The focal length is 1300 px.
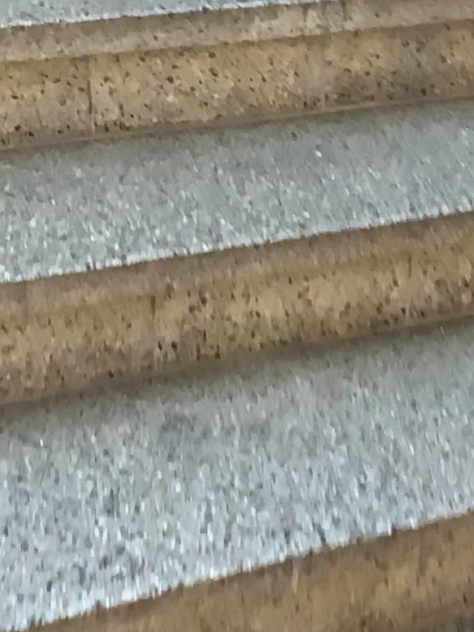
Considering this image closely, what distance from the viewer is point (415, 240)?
1457mm

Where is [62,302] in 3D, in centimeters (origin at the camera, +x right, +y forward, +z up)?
(-18, 136, 2)

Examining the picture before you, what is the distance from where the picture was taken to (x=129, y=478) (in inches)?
51.3

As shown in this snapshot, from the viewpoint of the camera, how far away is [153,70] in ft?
5.23

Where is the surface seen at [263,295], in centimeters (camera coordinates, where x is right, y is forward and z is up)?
(3, 142, 2)

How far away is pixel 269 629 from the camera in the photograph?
4.19 ft

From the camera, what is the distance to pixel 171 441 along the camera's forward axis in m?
1.35

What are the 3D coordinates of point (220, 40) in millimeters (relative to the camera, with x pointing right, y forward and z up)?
(-21, 1585, 340)

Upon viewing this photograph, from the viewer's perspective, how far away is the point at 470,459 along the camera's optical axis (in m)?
1.32

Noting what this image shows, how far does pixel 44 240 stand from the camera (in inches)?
54.5

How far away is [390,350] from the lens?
4.99 feet

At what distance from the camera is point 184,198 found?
4.84 ft
